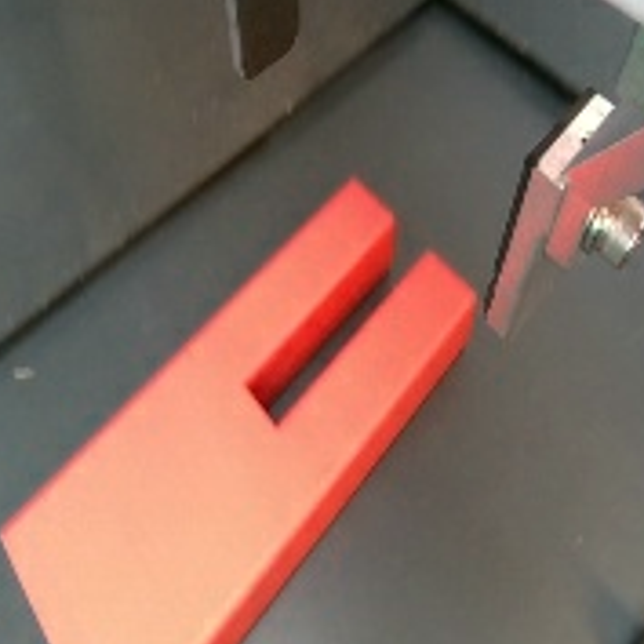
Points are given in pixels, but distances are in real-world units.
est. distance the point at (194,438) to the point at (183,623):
4 cm
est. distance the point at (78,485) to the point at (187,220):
10 cm
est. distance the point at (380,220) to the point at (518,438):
8 cm
